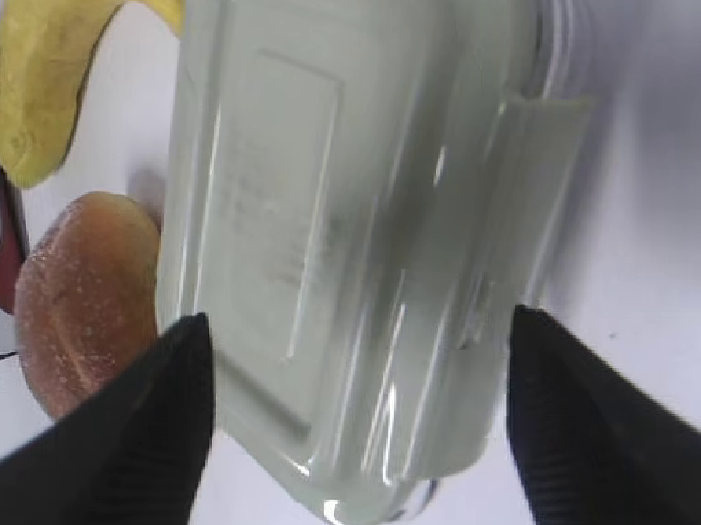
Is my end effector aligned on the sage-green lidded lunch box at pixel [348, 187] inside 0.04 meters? Yes.
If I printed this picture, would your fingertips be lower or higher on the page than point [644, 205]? Lower.
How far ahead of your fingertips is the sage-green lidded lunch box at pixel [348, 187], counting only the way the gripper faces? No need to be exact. 3 centimeters.
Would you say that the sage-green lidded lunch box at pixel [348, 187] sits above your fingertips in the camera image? Yes.
